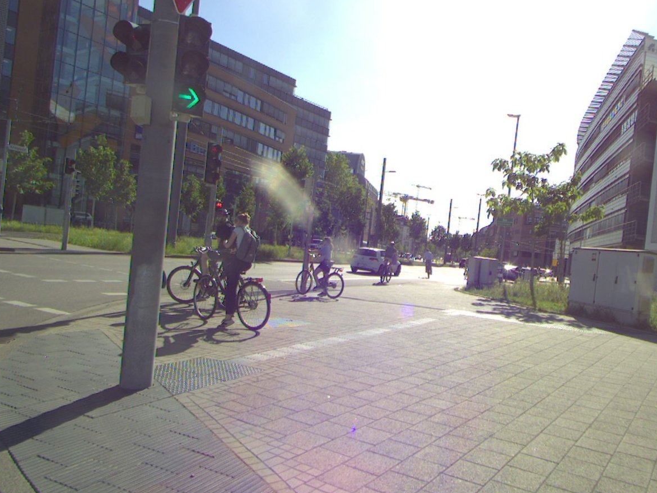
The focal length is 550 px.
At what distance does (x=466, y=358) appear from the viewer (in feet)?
24.7

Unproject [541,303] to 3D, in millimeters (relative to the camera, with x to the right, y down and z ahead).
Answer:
(7290, 1873, 18082)

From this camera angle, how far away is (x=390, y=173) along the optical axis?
52.9 meters

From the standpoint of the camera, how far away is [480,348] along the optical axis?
841cm

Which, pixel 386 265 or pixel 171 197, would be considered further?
pixel 386 265

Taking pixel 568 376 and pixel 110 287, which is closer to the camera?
pixel 568 376

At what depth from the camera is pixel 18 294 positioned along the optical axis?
1035cm

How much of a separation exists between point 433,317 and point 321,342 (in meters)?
4.68

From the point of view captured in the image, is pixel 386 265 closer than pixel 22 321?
No

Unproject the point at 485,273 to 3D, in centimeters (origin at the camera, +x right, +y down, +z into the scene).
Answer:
(688, 114, 2342)

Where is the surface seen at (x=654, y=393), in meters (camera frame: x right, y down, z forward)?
(3.90, 1.70, 6.12)

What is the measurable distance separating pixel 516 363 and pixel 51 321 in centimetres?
656

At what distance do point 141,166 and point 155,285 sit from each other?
101 cm

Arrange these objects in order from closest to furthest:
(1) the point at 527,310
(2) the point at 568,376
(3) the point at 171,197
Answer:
(3) the point at 171,197, (2) the point at 568,376, (1) the point at 527,310

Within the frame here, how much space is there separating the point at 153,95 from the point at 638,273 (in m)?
12.3

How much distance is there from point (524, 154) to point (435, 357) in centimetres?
1467

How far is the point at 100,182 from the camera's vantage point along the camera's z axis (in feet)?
140

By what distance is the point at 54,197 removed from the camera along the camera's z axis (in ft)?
208

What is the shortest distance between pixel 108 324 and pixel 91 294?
3.37 m

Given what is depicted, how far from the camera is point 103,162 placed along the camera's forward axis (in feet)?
140

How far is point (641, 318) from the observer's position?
513 inches

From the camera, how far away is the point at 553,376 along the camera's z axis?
6.68 m

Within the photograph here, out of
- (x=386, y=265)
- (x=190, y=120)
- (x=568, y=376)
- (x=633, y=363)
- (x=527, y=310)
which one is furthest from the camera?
(x=386, y=265)
